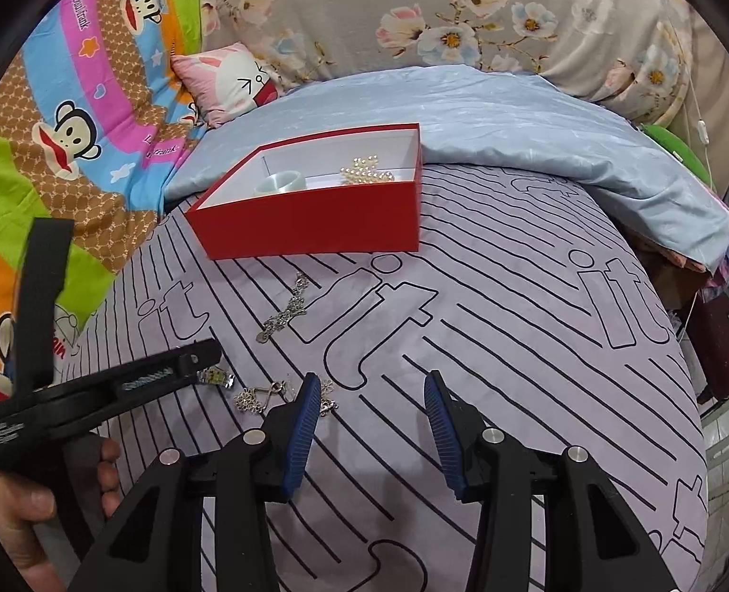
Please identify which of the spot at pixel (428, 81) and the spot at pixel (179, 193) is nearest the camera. The spot at pixel (179, 193).
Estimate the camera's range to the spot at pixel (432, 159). 0.353 m.
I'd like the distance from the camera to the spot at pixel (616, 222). 0.311 m.
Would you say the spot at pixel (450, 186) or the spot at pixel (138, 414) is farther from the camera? The spot at pixel (450, 186).
